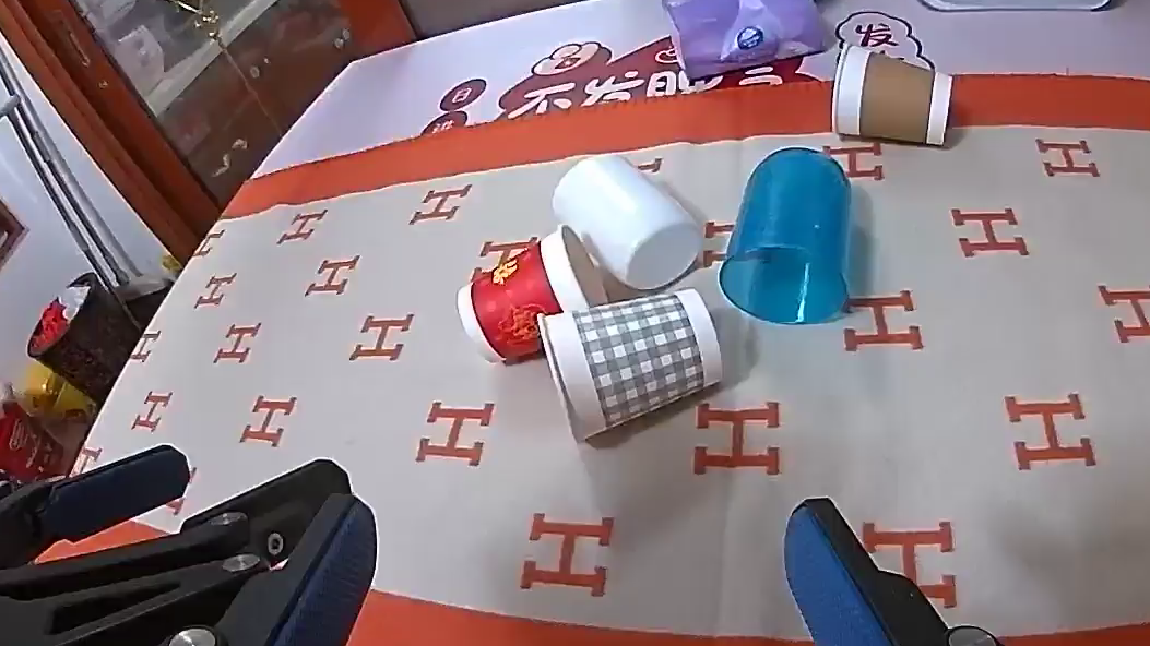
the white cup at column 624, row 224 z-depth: 41.8 centimetres
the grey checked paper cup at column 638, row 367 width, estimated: 9.0 centimetres
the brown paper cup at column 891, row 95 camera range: 42.7 centimetres
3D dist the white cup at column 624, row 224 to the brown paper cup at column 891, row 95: 22.5 centimetres
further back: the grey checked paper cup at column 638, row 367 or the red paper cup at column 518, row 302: the red paper cup
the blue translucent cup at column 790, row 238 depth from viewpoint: 35.5 centimetres
